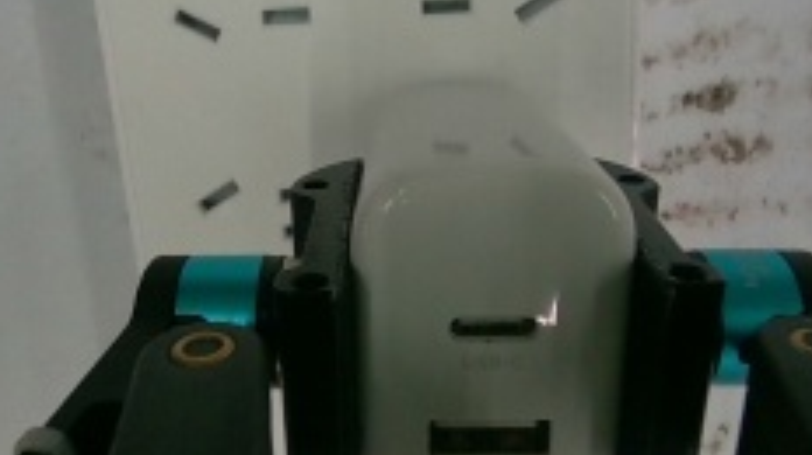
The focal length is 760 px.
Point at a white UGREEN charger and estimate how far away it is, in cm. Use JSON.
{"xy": [495, 229], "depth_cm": 7.8}
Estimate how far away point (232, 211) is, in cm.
12.9
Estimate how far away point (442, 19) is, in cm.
11.9
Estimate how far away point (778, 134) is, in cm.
15.0
